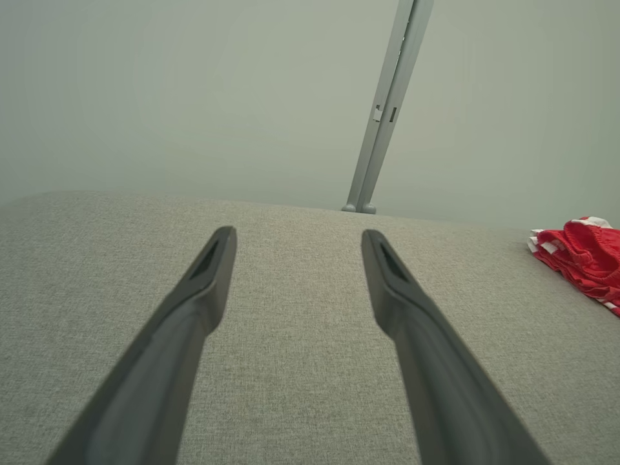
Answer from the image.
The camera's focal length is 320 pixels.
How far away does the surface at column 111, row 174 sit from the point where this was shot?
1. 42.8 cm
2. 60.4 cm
2.
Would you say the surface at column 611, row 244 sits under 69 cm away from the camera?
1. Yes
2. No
1.
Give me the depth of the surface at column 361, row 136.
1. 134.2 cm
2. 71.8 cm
2.
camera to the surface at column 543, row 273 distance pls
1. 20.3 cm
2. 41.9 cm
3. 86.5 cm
2.
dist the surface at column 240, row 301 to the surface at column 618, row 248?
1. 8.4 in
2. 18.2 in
2.
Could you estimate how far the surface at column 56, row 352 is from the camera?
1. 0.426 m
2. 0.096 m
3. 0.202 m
3.
